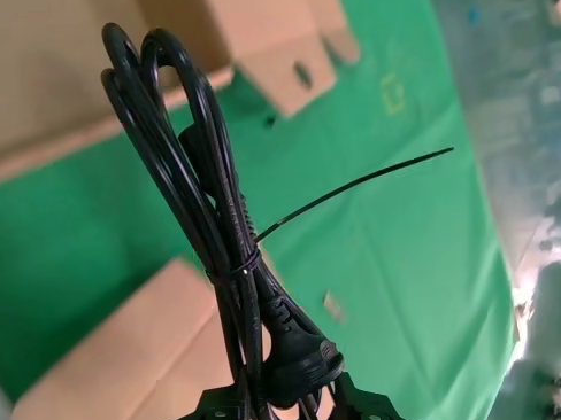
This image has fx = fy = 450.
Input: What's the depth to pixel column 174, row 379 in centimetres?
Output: Roughly 25.3 cm from the viewpoint.
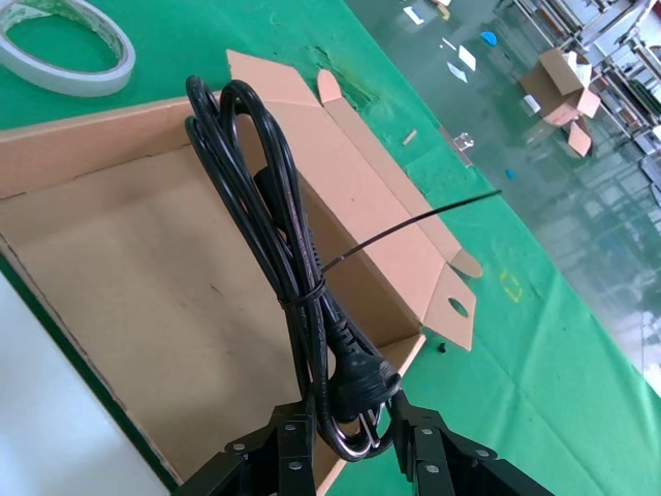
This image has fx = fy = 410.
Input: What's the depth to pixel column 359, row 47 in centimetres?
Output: Roughly 60.6 cm from the viewpoint.
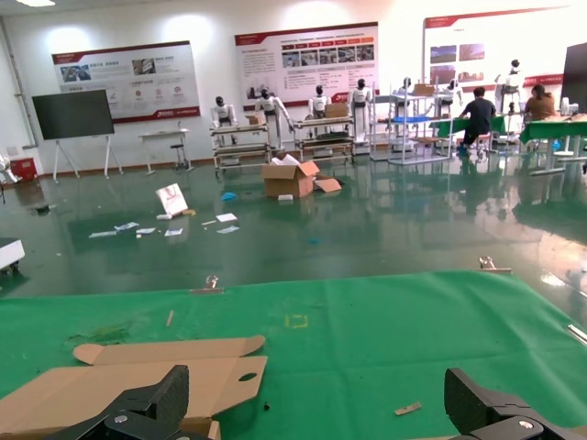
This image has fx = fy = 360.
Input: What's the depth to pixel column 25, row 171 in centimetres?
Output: Roughly 626.7 cm from the viewpoint.
